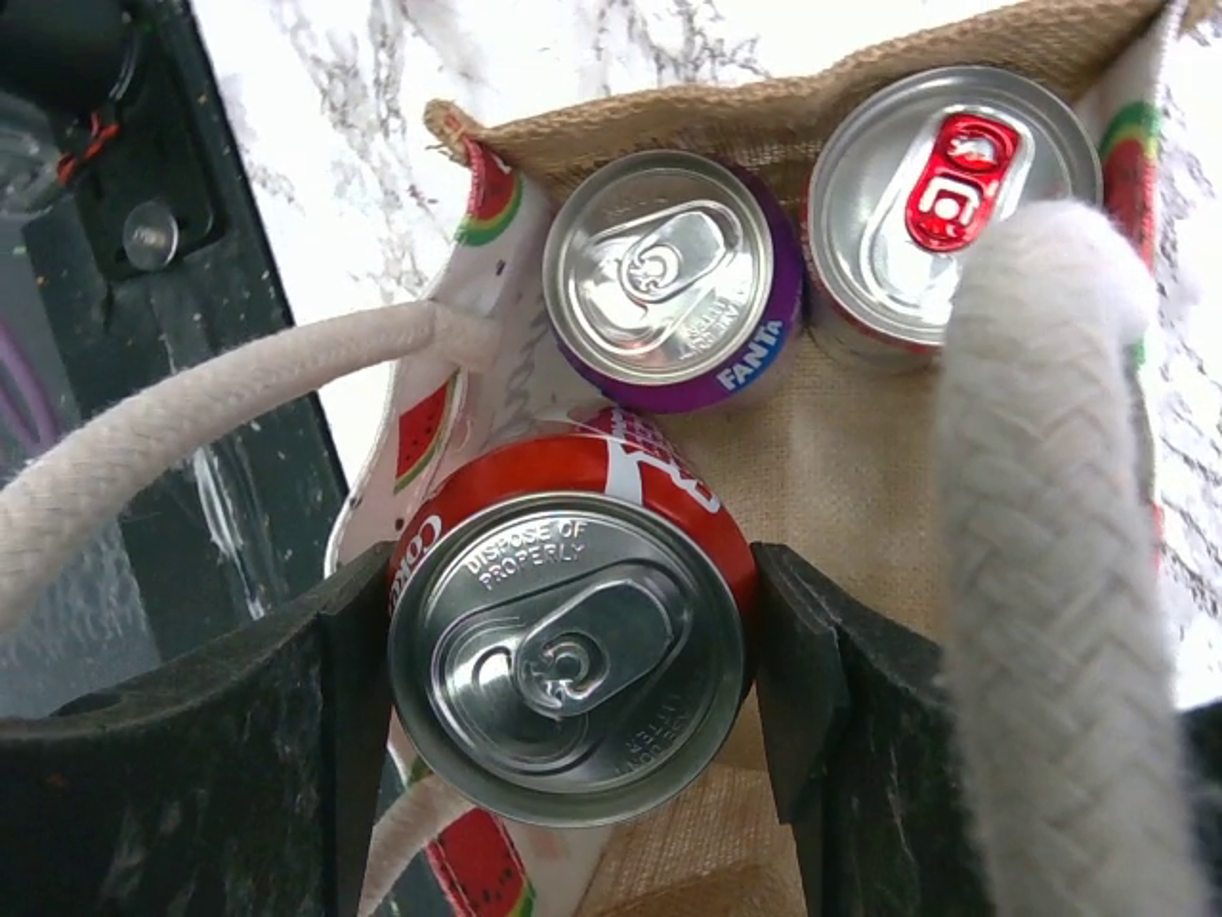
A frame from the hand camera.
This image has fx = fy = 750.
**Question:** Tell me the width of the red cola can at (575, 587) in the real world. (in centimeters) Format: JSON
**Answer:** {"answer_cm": 6.1}

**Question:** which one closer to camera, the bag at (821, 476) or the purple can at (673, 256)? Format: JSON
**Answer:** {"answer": "purple can"}

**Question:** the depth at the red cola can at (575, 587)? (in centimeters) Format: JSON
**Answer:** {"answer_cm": 11.2}

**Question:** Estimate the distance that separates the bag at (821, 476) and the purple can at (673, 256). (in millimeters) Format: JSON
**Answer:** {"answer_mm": 109}

